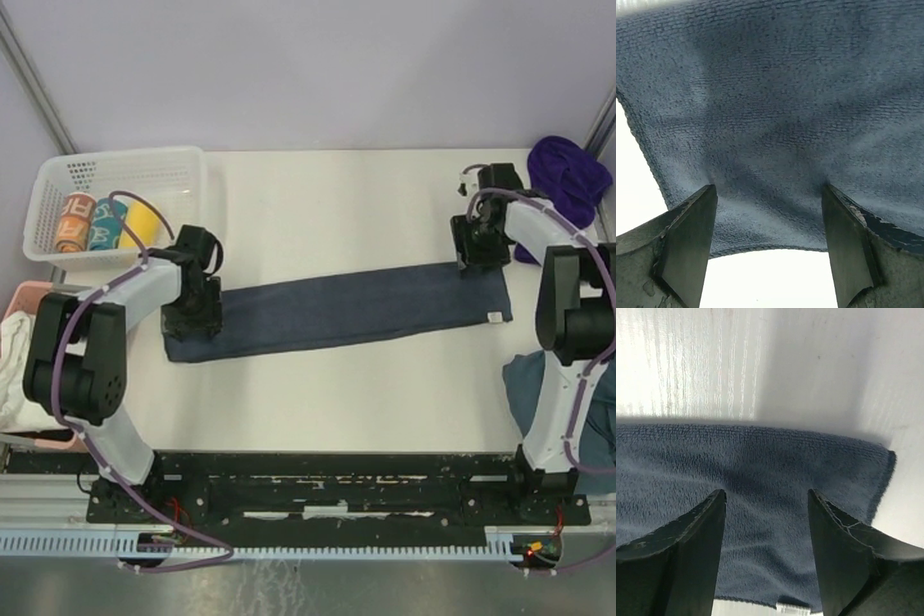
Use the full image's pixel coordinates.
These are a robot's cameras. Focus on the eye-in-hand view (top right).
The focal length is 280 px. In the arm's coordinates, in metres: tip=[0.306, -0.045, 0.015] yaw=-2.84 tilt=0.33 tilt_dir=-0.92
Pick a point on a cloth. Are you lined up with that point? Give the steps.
Cloth: at (816, 128)
Going straight down, the gripper lands at: (768, 187)
Error right in the picture ≈ 0.023 m
Error up in the picture ≈ 0.037 m
Picture right, in the arm's axes = (cos(yaw), sin(yaw)) = (cos(-2.84), sin(-2.84)) = (-0.955, -0.297)
Picture up, in the arm's axes = (-sin(yaw), cos(yaw)) = (0.297, -0.955)
Move = error right × picture right + error up × picture up = 0.023 × (-0.955, -0.297) + 0.037 × (0.297, -0.955) = (-0.011, -0.042) m
New position = tip + move = (0.306, -0.045) + (-0.011, -0.042) = (0.295, -0.087) m
Distance to move = √((-0.011)² + (-0.042)²) = 0.043 m
Lined up (within 0.02 m)? 0.043 ≥ 0.02, so no
